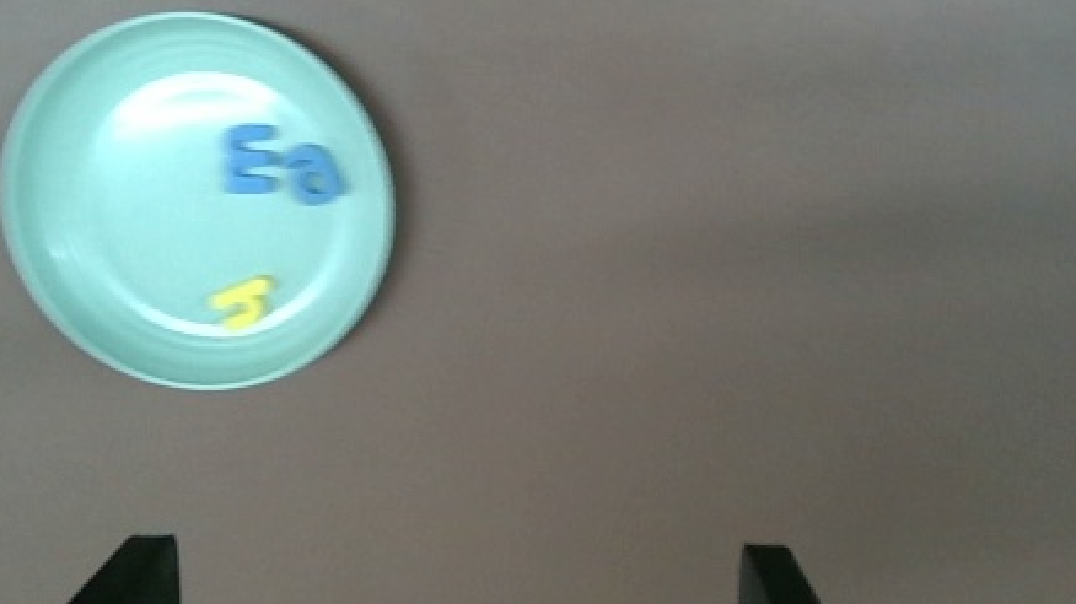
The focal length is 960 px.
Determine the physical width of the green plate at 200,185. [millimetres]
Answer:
202
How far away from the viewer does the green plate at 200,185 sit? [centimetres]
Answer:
51.3
